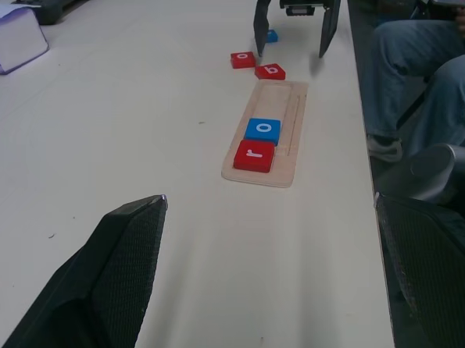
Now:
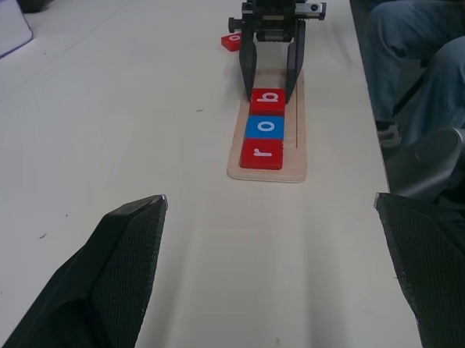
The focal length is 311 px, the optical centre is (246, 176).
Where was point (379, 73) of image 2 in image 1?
[381, 89]
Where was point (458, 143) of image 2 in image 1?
[451, 158]
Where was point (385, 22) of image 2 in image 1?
[388, 40]
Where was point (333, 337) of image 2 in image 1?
[311, 333]
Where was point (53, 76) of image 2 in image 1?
[65, 85]
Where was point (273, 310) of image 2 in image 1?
[257, 306]
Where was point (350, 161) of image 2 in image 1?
[339, 172]
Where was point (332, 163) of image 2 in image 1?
[322, 173]
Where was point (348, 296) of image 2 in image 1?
[328, 297]
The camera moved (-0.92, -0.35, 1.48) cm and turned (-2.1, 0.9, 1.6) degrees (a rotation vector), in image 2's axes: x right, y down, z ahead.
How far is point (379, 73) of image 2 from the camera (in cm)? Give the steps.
Match in image 1: (381, 89)
Lens distortion: small
Corrected for the turn = (381, 89) rotated by (2.1, -0.9, -1.6) degrees = (374, 73)
Shift in x = 374 − 379 = -5 px, too small to triangulate
Depth by eye ≈ 97.3 cm
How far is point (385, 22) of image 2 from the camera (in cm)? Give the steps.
Match in image 1: (388, 40)
Lens distortion: small
Corrected for the turn = (388, 40) rotated by (2.1, -0.9, -1.6) degrees = (380, 23)
Shift in x = 380 − 385 = -5 px, too small to triangulate
Depth by eye ≈ 92.4 cm
